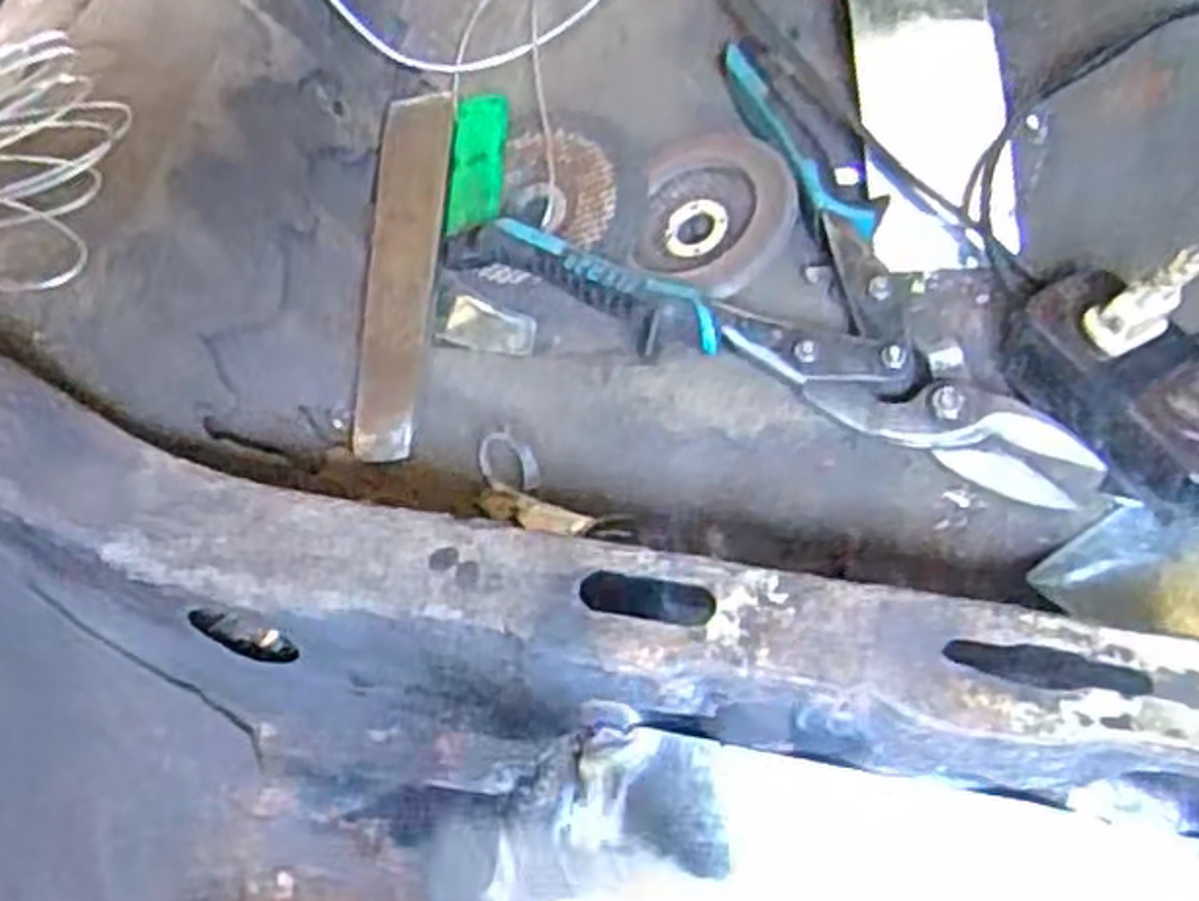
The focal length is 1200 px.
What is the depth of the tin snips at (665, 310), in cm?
46.4
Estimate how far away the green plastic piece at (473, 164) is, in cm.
50.5
